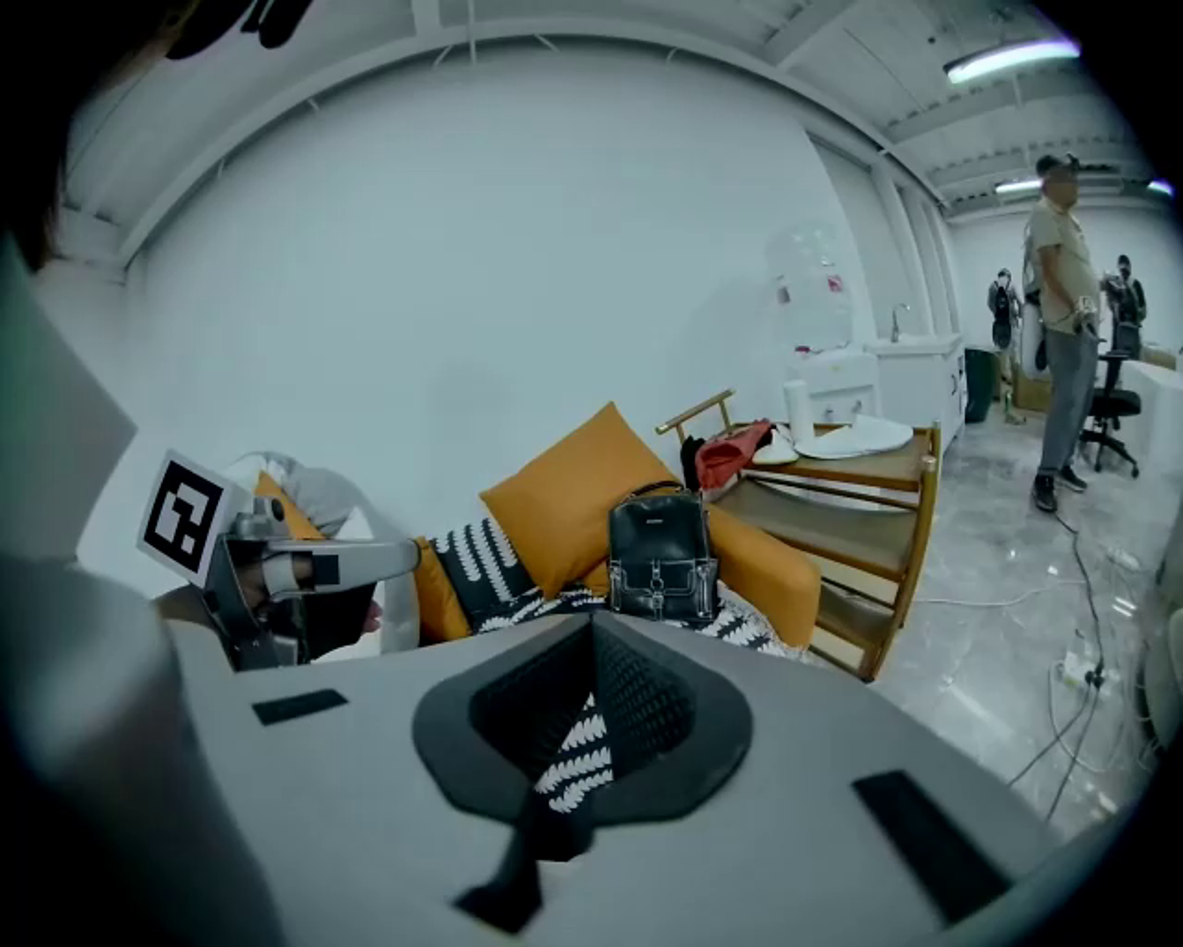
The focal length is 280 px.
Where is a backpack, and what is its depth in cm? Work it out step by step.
Position in the image: (664, 550)
Endpoints: (609, 558), (714, 558)
Apparent size = 714 − 609 = 105 px
Real size ≈ 25.1 cm
Depth = focal length × real size ÷ apparent size = 280 × 25.1 ÷ 105 = 66.9 cm
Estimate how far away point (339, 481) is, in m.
0.570
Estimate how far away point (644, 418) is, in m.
0.958
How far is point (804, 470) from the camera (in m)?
0.533
